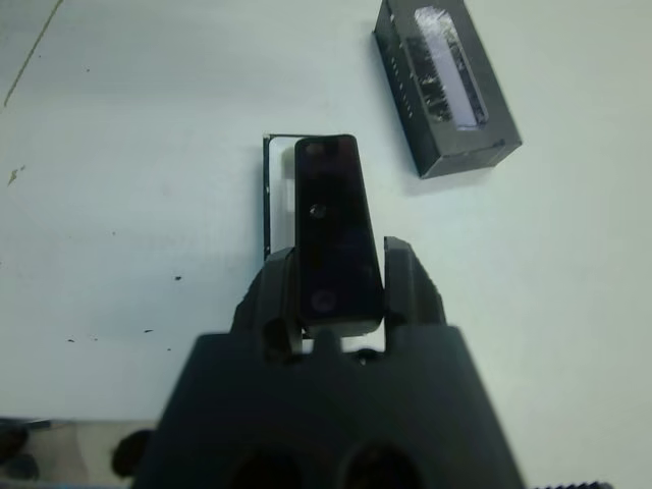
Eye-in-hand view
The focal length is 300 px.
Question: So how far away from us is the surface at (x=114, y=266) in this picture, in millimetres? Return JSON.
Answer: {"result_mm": 156}

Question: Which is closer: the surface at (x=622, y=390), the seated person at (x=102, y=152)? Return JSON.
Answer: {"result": null}

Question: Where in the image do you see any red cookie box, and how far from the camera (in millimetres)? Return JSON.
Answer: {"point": null, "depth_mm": null}

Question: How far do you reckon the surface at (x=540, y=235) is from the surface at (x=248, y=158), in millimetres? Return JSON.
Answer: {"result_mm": 185}

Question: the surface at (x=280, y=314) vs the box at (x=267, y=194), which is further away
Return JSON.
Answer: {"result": "box at (x=267, y=194)"}

